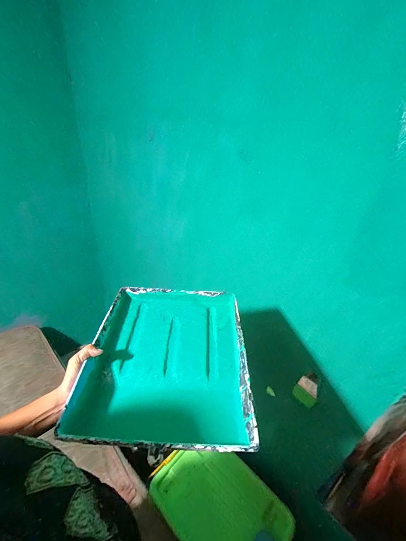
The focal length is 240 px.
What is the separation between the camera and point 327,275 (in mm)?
722

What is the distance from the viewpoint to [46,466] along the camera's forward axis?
25.5 cm

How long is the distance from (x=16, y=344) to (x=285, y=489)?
5.593 ft

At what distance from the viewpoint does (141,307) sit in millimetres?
598

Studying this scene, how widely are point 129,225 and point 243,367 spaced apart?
0.541 m

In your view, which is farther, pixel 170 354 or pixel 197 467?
pixel 197 467

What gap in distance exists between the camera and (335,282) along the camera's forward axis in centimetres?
71.3

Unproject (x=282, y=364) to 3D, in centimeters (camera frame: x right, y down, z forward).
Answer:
(29.6, 34.8, 90.0)

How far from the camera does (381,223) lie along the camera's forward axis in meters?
0.595

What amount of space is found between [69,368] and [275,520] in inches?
40.98

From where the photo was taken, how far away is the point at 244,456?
3.507 feet

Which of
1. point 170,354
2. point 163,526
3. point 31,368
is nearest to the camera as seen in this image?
point 170,354

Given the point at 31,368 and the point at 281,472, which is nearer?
the point at 281,472

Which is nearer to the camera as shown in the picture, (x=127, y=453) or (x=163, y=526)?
(x=163, y=526)

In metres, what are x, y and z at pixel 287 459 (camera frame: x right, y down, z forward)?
(0.348, 0.783, 1.005)

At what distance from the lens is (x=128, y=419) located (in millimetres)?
422

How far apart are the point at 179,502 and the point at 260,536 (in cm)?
32.5

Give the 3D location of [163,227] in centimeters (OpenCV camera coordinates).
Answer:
(-12.5, -13.8, 77.6)

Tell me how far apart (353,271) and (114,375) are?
0.651 meters

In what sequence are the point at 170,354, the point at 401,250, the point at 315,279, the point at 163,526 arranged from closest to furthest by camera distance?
the point at 170,354
the point at 401,250
the point at 315,279
the point at 163,526

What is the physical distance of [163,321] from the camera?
1.863 ft

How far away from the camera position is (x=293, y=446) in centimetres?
100.9

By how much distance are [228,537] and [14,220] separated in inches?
50.81
